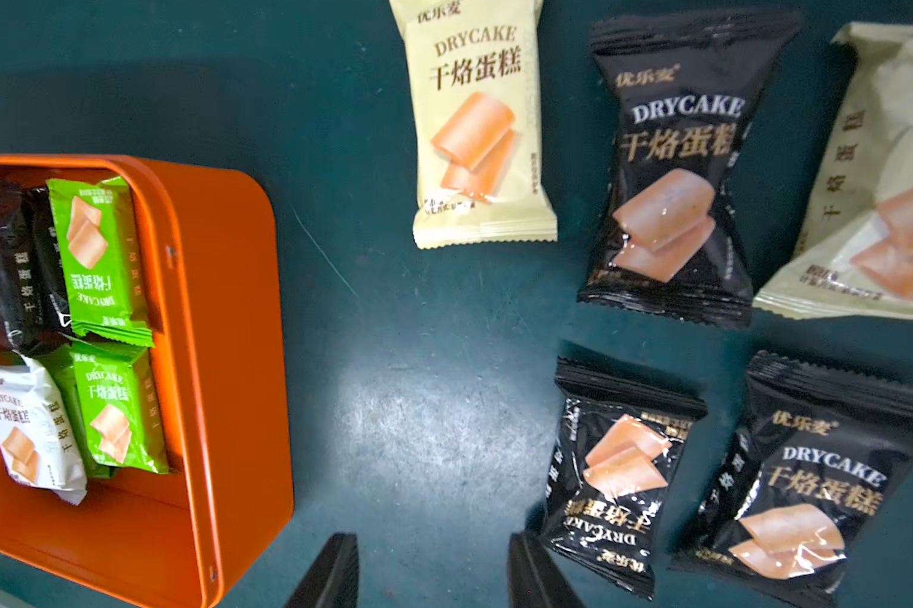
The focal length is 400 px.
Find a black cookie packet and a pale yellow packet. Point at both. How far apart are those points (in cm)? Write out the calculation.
Black cookie packet: at (627, 421), depth ≈ 14.8 cm
Pale yellow packet: at (468, 25), depth ≈ 13.5 cm
Difference in the image plane ≈ 14.1 cm
Depth difference = 14.8 − 13.5 = 1.3 cm
Total distance = √(difference in the image plane² + depth difference²) = √(14.1² + 1.3²) = 14.2 cm
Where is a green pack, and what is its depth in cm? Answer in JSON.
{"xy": [93, 212], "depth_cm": 18.8}
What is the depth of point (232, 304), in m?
0.167
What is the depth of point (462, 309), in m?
0.173
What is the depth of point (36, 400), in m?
0.209
